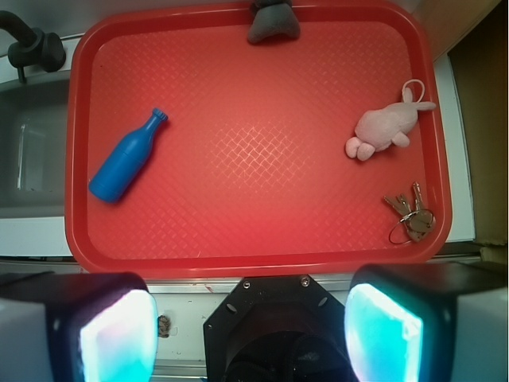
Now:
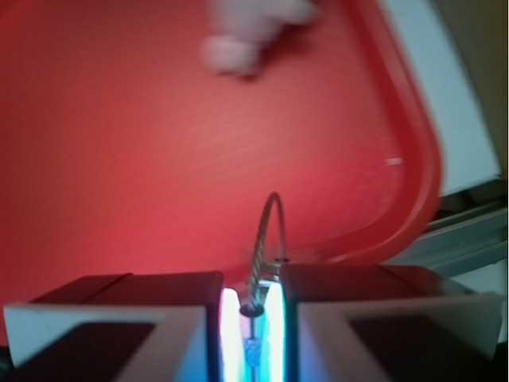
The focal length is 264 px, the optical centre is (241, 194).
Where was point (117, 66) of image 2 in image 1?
[299, 116]
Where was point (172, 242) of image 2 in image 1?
[299, 228]
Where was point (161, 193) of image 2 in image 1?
[302, 198]
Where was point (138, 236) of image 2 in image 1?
[279, 218]
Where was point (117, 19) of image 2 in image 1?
[307, 88]
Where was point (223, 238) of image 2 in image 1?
[330, 235]
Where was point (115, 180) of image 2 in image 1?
[277, 180]
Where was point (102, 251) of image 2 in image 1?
[253, 219]
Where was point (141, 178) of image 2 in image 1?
[293, 185]
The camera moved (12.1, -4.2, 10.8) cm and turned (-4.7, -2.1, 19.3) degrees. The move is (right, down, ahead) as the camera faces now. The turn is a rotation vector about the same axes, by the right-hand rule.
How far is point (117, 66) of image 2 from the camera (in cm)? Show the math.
Same point in image 1: (299, 116)
Lens distortion: too large to triangulate
Depth by eye ≈ 17.0 cm
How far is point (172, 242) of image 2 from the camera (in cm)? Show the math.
Same point in image 1: (299, 228)
Lens distortion: small
Corrected for the turn = (299, 228) rotated by (4.7, 2.1, -19.3) degrees = (313, 184)
Parallax in x = 313 - 172 = 141 px
Pixels from centre = 313 - 241 = 72 px
Depth = (focal length · move right - pixels from centre · move ahead) / parallax = (264 · 12.1 - 72 · 10.8) / 141 = (3194.4 - 777.6) / 141 = 2416.8 / 141 = 17.1 cm
